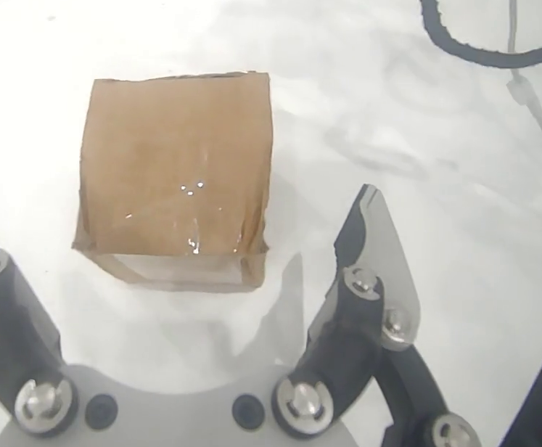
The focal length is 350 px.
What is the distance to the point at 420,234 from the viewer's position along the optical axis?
0.219 meters

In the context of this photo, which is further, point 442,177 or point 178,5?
point 178,5

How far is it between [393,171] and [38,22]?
1.048ft

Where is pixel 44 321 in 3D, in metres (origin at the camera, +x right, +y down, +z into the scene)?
(-0.052, 0.024, 0.075)

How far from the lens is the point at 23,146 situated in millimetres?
218

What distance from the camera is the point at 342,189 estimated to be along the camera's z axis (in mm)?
224

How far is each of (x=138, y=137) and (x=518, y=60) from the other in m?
0.148

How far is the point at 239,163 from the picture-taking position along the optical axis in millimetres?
130

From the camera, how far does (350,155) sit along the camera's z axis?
0.232 meters

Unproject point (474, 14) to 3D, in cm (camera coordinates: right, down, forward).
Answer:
(15.3, -15.6, 27.5)

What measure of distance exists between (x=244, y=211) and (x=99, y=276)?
12.1 cm

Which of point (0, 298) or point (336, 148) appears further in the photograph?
point (336, 148)

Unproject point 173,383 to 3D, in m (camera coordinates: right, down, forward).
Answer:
(-0.050, 0.083, 0.185)

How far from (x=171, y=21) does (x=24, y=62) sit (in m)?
0.133

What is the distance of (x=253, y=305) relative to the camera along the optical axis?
200mm

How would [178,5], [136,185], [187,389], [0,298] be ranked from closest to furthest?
[0,298], [136,185], [187,389], [178,5]

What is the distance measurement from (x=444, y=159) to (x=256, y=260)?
6.08 inches

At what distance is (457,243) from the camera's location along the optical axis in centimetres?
21.9

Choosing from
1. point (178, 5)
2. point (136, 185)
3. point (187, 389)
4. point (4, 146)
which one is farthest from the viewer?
point (178, 5)

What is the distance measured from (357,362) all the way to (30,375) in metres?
0.066

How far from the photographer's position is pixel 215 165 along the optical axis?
129 millimetres

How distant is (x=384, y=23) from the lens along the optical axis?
0.268 meters

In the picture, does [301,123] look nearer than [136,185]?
No
